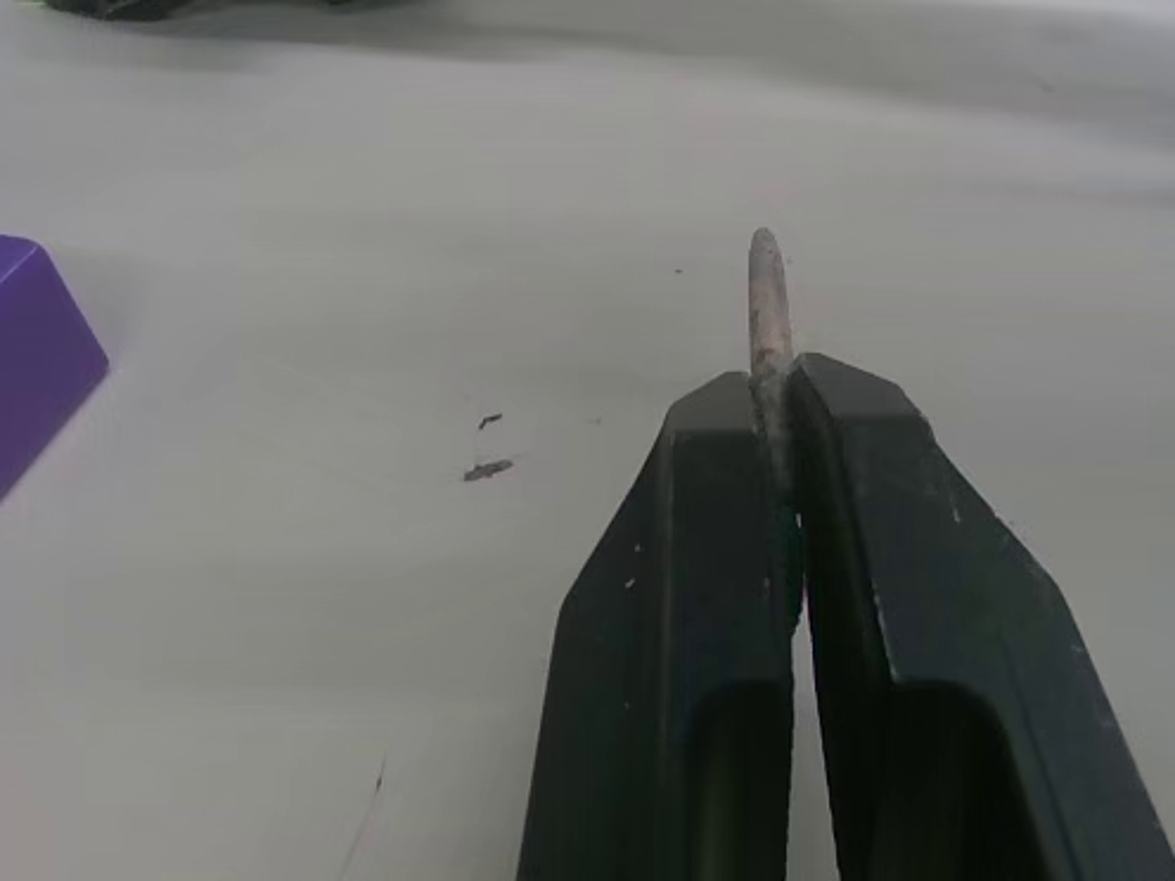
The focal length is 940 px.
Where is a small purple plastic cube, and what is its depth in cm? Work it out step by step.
Location: (20, 358)
Edges: (20, 240), (20, 474)
Size in the image = 474 − 240 = 234 px
True size ≈ 3.6 cm
Depth = focal length × true size ÷ size in the image = 940 × 3.6 ÷ 234 = 14.5 cm
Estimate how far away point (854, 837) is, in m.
0.067
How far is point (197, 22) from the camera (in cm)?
24.3
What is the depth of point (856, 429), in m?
0.076
